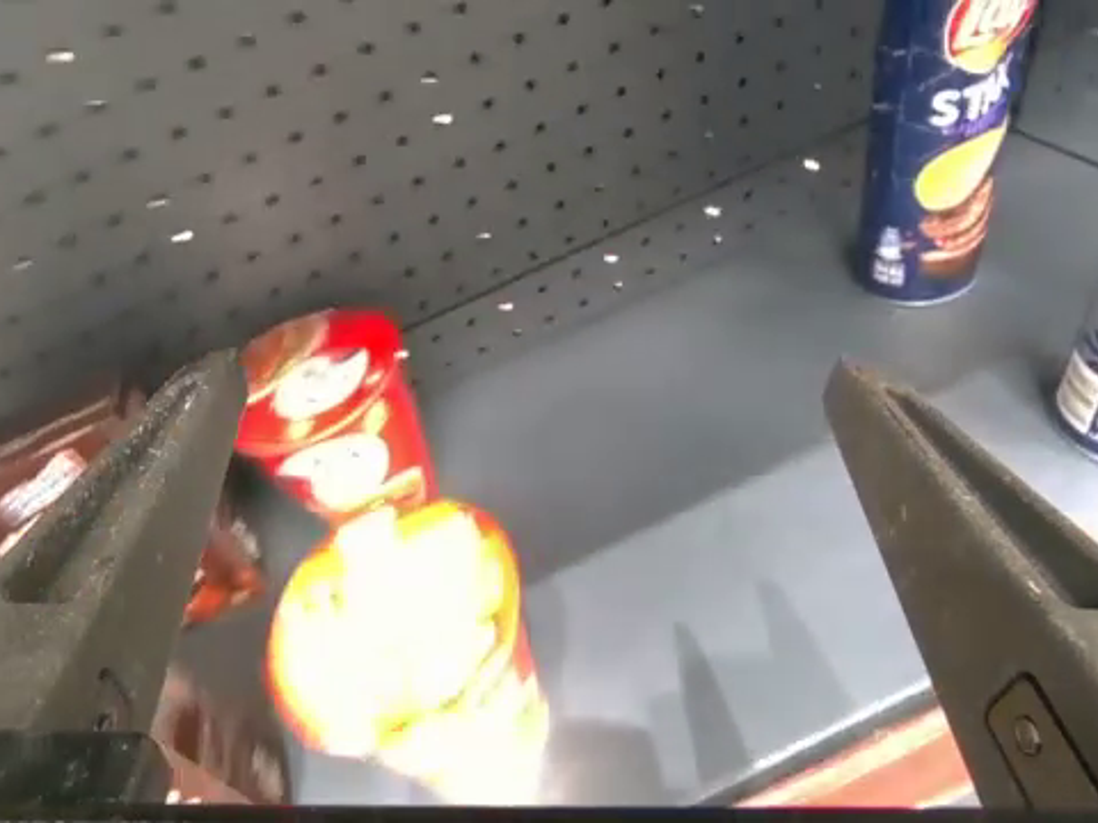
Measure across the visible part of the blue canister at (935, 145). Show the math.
True size ≈ 6.0 cm
Edges: (870, 132), (995, 157)
Apparent size = √((995 - 870)² + (157 - 132)²) = 127 px
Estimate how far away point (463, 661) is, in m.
0.241
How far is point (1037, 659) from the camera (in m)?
0.076
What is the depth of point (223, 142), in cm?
35.3
